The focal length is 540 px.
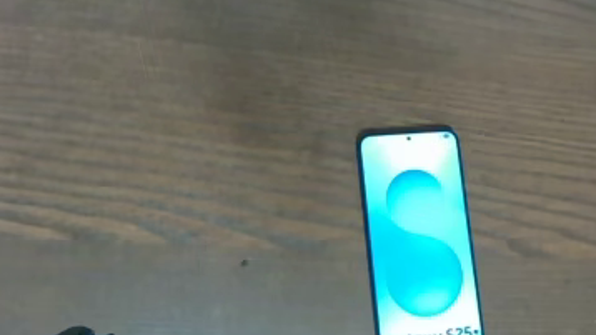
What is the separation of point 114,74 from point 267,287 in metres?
0.178

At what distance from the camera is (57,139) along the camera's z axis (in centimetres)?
37.1

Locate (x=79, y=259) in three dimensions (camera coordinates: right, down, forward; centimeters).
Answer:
(-13.8, 5.8, 35.9)

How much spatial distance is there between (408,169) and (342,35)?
112 mm

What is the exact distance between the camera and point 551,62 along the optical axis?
16.29 inches

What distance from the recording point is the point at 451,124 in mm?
397

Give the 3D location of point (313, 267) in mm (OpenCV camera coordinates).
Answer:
(12, 68, 369)

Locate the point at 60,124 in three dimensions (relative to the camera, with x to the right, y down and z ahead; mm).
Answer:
(-155, -29, 373)

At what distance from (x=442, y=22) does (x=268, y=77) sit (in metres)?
0.142

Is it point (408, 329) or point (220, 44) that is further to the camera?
point (220, 44)

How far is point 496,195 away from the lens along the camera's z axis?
1.278ft

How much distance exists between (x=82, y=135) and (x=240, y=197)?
0.111 metres

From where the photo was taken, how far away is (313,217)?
0.376 meters

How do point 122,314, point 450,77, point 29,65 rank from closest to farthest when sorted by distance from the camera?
point 122,314 → point 29,65 → point 450,77

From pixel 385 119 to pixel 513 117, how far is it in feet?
0.335

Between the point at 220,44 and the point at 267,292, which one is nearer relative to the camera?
the point at 267,292

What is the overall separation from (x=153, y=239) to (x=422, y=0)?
0.865 ft

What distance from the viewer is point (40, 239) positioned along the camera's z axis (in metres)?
0.359

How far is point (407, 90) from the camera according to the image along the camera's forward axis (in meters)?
0.398

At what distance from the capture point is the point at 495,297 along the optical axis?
375 mm

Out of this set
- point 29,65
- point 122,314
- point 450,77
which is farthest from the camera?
point 450,77

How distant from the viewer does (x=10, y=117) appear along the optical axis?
0.372 metres
